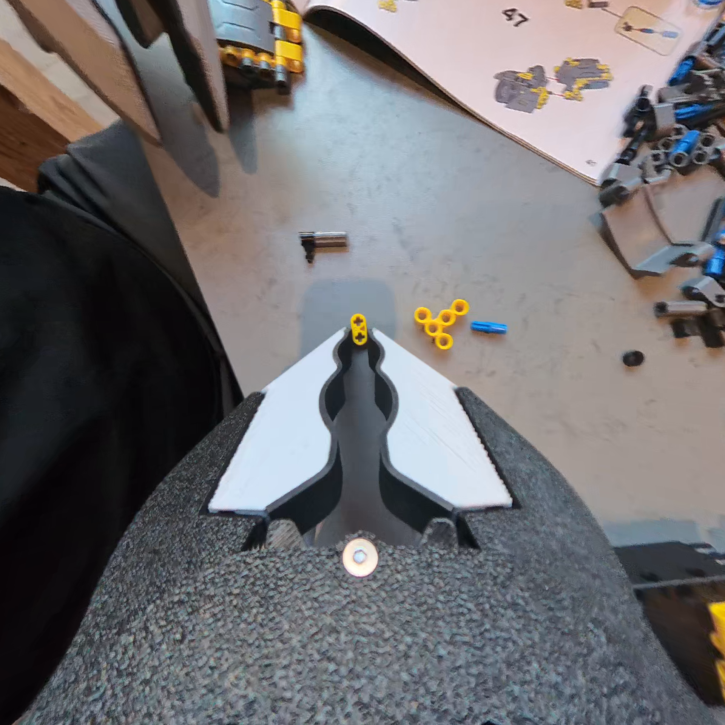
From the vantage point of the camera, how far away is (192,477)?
2.71 inches

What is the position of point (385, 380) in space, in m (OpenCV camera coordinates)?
(0.008, 0.006, 0.102)

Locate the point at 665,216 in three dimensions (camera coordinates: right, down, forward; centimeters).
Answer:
(14.6, -7.0, 14.6)

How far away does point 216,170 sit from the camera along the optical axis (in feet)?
0.55

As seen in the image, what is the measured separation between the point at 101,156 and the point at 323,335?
0.878 ft

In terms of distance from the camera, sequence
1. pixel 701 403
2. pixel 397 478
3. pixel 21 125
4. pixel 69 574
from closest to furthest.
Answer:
pixel 397 478
pixel 701 403
pixel 69 574
pixel 21 125

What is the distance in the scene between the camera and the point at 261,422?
8.4 cm

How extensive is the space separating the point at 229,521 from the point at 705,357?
20.6 cm

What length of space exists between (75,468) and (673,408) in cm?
29.5

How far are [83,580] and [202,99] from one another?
0.25 metres

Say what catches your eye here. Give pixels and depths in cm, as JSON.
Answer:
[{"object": "yellow multi-hole connector", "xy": [440, 323], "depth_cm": 14.6}, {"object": "small yellow two-hole link", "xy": [358, 329], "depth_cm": 14.9}, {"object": "blue pin", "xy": [488, 327], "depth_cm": 14.6}]

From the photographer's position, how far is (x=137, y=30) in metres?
0.13

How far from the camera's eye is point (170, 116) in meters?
0.17

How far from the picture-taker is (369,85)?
0.16m

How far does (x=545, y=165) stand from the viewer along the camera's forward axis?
0.15 metres

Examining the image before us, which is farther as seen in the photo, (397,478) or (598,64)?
(598,64)

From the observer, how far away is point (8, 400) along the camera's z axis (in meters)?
0.14
